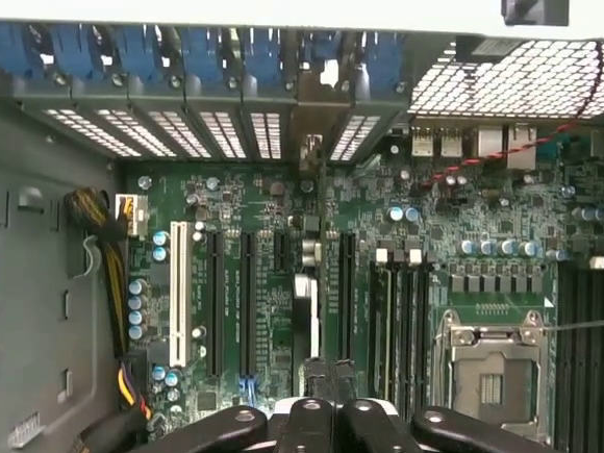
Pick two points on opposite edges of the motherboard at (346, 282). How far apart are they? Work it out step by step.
Real size ≈ 27.1 cm
Edge pixels: (130, 280), (558, 285)
Size in pixels = √((558 − 130)² + (285 − 280)²) = 428 px
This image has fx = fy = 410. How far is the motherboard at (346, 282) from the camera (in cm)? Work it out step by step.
Depth = focal length × real size / size in pixels = 410 × 27.1 / 428 = 26.0 cm
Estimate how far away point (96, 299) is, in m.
0.22
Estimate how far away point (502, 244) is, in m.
0.26
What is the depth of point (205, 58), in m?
0.13
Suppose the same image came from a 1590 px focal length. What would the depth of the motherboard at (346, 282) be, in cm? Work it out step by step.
Depth = focal length × real size / size in pixels = 1590 × 27.1 / 428 = 100.7 cm
